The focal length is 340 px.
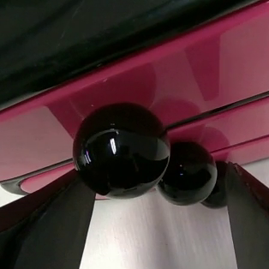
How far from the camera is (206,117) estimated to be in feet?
0.424

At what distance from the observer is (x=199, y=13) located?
74mm

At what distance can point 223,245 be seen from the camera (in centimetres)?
23.1

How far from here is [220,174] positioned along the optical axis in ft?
0.645

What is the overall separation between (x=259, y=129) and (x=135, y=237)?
0.149 metres

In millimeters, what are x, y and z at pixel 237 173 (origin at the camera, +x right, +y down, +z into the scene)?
(40, 15, 126)

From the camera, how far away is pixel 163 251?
25.1cm

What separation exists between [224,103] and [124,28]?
0.054 metres

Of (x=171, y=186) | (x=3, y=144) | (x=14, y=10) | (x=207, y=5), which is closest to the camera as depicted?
(x=207, y=5)

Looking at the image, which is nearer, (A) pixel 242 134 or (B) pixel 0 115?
(B) pixel 0 115

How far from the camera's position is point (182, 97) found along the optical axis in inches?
4.24

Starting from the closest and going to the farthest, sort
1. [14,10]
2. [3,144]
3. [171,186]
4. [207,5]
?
1. [207,5]
2. [14,10]
3. [3,144]
4. [171,186]

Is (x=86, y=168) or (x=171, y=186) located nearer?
(x=86, y=168)

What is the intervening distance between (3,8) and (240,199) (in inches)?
3.86

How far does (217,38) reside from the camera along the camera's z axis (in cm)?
8.0

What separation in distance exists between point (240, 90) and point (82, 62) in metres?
0.054

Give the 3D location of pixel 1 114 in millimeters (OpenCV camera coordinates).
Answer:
(-39, -6, 103)

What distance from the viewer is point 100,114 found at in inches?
4.01

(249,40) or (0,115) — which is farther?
(0,115)

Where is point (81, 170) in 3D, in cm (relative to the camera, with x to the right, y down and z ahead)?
(-1.6, 1.1, 10.5)

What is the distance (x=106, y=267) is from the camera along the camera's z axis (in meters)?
0.270
